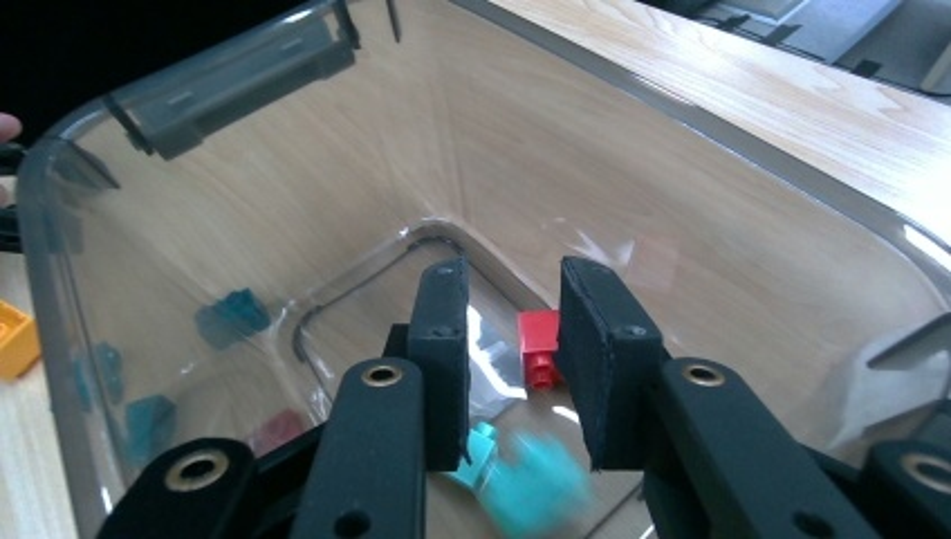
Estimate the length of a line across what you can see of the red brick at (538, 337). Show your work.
Real span ≈ 3.5 cm
Edge pixels: (537, 310), (540, 389)
Span in pixels = √((540 − 537)² + (389 − 310)²) = 79 px
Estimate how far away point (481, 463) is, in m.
0.201
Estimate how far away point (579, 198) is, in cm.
19.3
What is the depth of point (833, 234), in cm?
11.2
